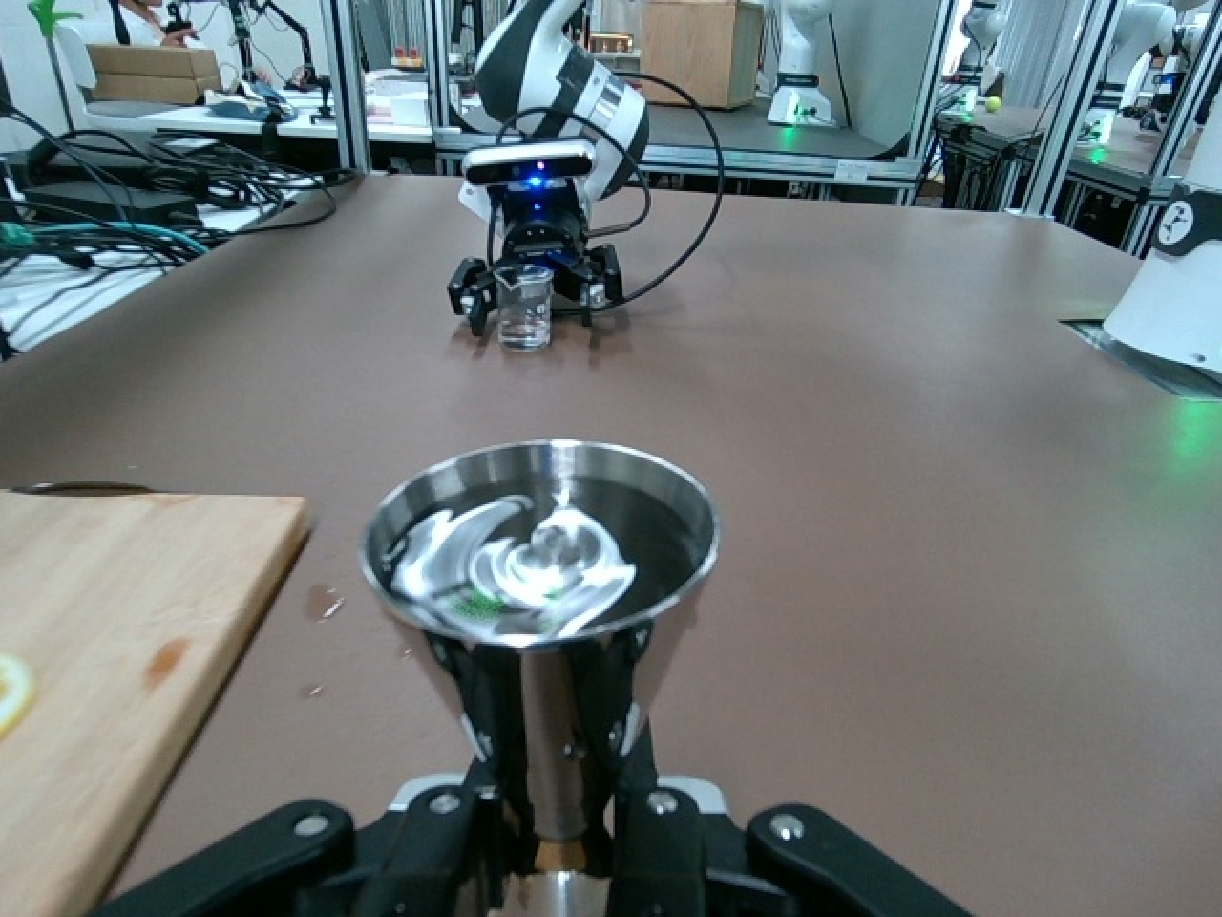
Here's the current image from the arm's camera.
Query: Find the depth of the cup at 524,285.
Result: Depth: 59.5 centimeters.
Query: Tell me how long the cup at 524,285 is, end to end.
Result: Approximately 6.9 centimeters.
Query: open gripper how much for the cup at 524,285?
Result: The cup at 524,285: about 4.4 centimeters.
